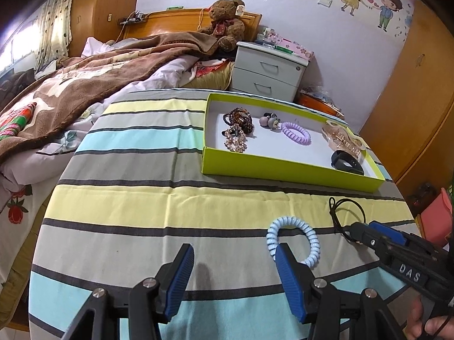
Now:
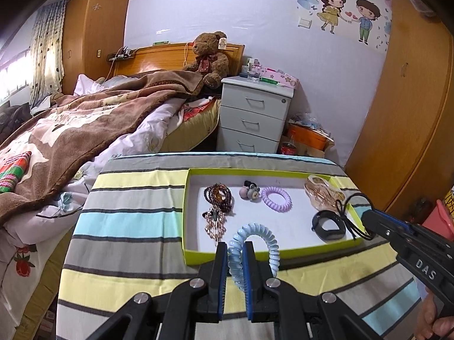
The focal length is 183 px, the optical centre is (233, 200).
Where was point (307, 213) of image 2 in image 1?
[326, 151]
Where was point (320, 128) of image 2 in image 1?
[331, 102]
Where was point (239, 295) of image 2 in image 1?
[263, 210]
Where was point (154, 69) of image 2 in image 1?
[166, 32]
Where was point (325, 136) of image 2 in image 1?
[336, 110]
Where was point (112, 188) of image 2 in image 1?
[124, 112]
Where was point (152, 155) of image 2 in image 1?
[168, 89]
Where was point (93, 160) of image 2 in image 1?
[102, 101]
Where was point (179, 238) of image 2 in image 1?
[196, 149]
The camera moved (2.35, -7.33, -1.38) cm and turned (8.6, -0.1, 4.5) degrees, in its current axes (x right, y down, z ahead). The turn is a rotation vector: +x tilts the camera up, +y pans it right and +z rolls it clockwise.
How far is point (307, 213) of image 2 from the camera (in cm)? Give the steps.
In image 1: (326, 151)
Lens distortion: too large to triangulate
Depth by eye ≈ 29.2 cm
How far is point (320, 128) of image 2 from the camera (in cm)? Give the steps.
In image 1: (331, 102)
Lens distortion: too large to triangulate
Depth by eye ≈ 124.6 cm
